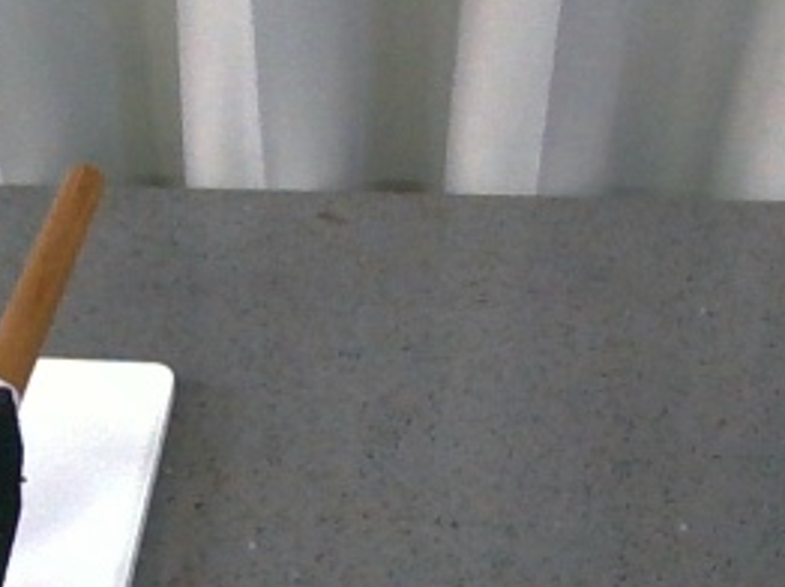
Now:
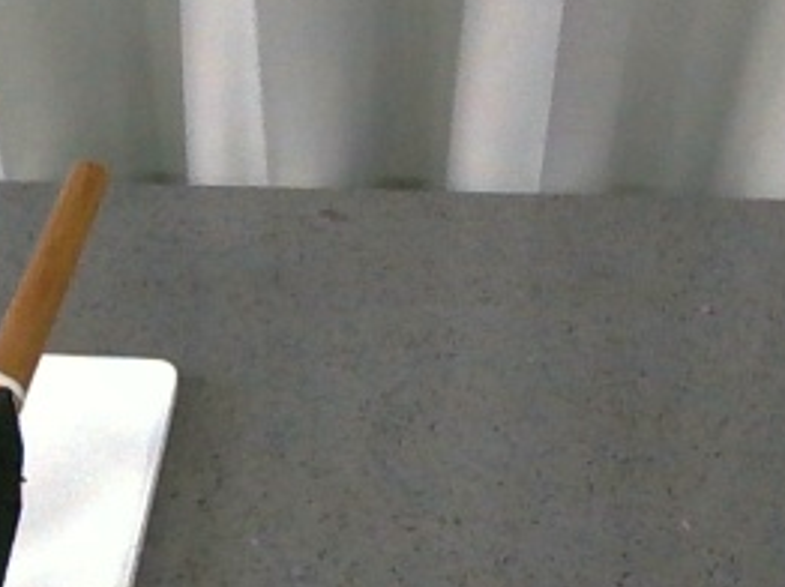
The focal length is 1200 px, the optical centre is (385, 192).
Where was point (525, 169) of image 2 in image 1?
[523, 171]
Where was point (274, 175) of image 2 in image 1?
[271, 178]
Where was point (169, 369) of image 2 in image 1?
[166, 373]
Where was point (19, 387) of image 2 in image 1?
[16, 390]
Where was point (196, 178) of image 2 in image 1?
[193, 181]
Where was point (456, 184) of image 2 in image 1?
[454, 186]
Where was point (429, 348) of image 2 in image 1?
[427, 351]
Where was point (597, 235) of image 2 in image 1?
[595, 237]
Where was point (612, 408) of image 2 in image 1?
[610, 411]
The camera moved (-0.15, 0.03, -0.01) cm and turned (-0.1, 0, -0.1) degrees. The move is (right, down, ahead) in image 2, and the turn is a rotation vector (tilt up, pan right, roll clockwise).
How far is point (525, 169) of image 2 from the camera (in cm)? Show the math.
In image 1: (523, 171)
Lens distortion: small
Without the rotation = (523, 171) rotated by (0.1, 0, 0.1) degrees = (523, 169)
Parallax in x = 523 - 525 = -2 px, too small to triangulate
Estimated depth ≈ 65.9 cm
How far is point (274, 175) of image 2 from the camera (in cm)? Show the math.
In image 1: (271, 178)
Lens distortion: small
Without the rotation = (271, 178) rotated by (0.1, 0, 0.1) degrees = (271, 176)
Parallax in x = 271 - 274 = -3 px, too small to triangulate
Estimated depth ≈ 65.4 cm
